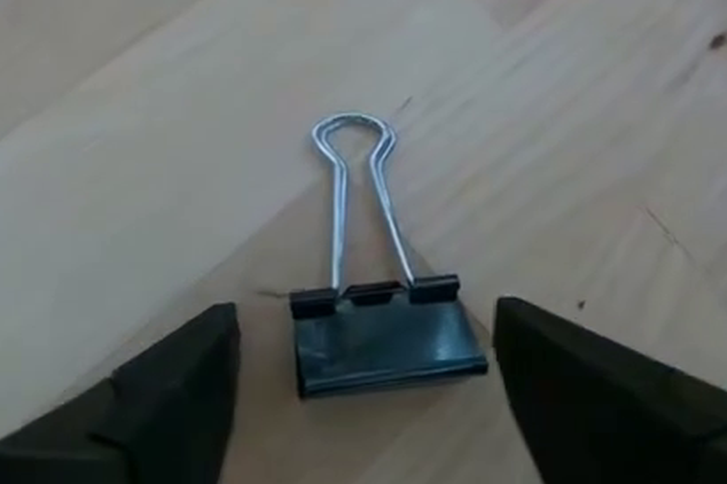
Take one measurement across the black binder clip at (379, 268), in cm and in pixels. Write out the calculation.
Real size ≈ 5.5 cm
Endpoints: (362, 115), (393, 386)
Size in pixels = √((393 - 362)² + (386 - 115)²) = 273 px
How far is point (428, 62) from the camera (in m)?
0.125
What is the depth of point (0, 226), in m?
0.107
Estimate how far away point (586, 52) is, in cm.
13.0
